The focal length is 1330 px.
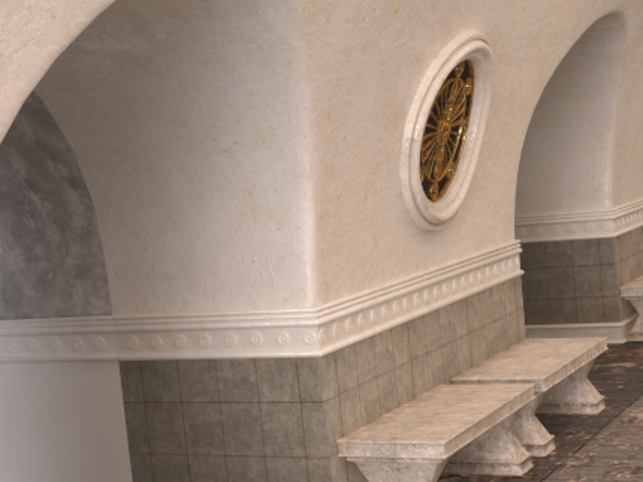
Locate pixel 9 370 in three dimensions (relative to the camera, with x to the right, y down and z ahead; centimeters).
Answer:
(-188, 78, 785)

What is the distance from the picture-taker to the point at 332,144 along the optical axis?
6888mm

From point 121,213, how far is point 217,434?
1335 millimetres

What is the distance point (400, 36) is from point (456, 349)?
7.73 ft

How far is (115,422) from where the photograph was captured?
7.54 m

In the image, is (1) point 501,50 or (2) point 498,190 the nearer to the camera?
(1) point 501,50

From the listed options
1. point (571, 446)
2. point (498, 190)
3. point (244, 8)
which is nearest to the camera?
point (244, 8)

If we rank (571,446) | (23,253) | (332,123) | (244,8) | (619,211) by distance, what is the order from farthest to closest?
(619,211), (571,446), (23,253), (332,123), (244,8)

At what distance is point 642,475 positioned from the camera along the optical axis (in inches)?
302

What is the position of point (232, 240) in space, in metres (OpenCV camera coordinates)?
(-0.48, 0.00, 7.05)

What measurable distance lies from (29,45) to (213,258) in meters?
2.81

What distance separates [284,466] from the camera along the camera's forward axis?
707 cm

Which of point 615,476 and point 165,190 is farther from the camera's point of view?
point 615,476

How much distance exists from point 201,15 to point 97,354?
7.54 ft

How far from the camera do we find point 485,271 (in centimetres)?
920

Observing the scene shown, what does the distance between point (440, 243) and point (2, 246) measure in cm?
273

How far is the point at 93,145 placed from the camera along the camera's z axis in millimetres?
7176

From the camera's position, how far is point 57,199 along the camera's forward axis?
747 cm

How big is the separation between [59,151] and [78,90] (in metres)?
0.53

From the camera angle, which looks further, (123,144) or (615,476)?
(615,476)

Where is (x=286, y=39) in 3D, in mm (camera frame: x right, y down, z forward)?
(-166, -931, 6205)

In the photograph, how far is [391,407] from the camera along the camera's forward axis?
7.67 metres

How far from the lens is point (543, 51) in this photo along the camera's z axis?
950 cm
